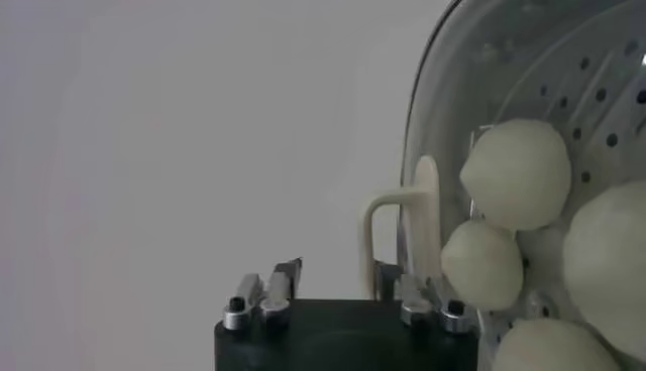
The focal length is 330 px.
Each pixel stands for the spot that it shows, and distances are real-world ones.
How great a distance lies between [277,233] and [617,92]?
417 millimetres

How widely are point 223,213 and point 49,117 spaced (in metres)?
0.28

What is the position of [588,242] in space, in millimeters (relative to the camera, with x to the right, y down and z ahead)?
(114, 24, 141)

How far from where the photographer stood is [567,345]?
175mm

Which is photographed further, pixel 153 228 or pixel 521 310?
pixel 153 228

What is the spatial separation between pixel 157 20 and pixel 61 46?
14.1cm

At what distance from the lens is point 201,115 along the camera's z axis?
474 mm

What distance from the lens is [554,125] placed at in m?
0.24

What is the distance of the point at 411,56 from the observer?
19.09 inches

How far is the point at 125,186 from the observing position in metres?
0.48

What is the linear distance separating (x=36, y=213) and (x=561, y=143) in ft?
2.11

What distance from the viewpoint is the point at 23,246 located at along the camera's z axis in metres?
0.49

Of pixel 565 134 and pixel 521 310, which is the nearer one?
pixel 565 134

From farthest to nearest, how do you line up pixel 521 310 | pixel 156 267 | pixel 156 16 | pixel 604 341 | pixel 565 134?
pixel 156 267 > pixel 156 16 > pixel 521 310 > pixel 565 134 > pixel 604 341

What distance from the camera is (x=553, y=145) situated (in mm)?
200

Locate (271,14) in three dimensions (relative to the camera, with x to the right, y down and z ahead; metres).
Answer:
(-0.076, -0.244, 0.467)

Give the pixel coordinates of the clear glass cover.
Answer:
(526,59)

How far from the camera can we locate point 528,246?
0.24 meters
